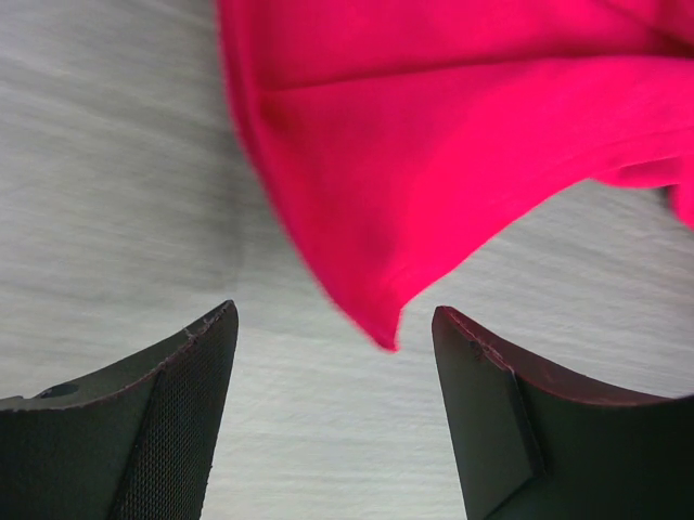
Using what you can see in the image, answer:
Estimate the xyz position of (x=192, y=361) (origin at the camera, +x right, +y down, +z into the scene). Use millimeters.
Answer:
(-37, 24, 101)

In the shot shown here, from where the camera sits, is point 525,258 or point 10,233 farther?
point 525,258

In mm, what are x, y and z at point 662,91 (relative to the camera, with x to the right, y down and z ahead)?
(116, -63, 156)

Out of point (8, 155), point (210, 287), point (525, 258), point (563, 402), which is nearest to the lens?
point (563, 402)

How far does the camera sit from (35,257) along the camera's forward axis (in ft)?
0.453

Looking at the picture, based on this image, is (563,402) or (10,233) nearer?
(563,402)

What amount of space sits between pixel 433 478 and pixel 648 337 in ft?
0.492

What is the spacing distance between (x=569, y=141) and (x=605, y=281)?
0.088m

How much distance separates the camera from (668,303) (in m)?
0.234

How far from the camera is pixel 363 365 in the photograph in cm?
19.7

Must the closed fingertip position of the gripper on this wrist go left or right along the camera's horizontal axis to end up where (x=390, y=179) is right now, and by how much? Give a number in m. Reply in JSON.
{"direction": "right", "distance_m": 0.019}

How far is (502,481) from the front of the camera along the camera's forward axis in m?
0.086

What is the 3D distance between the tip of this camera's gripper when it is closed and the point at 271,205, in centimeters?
4.5

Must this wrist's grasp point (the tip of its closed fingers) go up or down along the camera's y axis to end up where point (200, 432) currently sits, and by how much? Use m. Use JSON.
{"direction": "down", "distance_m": 0.025}

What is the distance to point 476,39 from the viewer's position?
141mm

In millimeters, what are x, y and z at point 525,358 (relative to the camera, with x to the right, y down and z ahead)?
(40, 21, 95)

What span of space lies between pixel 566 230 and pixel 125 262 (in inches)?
7.17

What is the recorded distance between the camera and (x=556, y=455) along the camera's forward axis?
6.5cm

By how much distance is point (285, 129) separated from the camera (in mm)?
138

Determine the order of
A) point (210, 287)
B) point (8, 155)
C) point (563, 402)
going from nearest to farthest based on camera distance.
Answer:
point (563, 402) < point (8, 155) < point (210, 287)

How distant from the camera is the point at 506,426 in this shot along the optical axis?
0.275ft

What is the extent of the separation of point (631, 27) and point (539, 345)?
0.478 ft

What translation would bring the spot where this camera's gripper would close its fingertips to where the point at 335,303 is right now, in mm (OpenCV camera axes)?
(-1, -2, 14)

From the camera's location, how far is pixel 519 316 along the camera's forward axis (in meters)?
0.208

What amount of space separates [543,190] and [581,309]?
80mm

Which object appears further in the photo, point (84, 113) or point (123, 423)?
point (84, 113)
